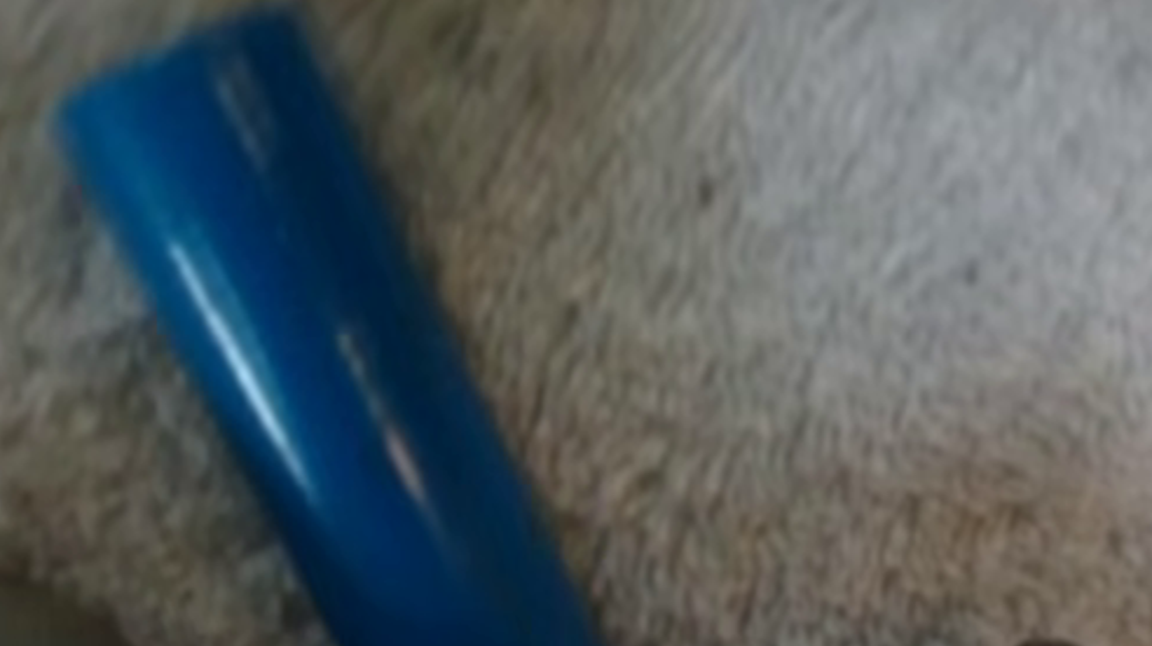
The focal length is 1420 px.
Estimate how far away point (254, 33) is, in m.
0.09
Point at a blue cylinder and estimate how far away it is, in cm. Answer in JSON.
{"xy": [214, 150], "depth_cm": 8.7}
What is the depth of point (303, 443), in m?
0.09
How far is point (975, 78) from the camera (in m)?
0.11
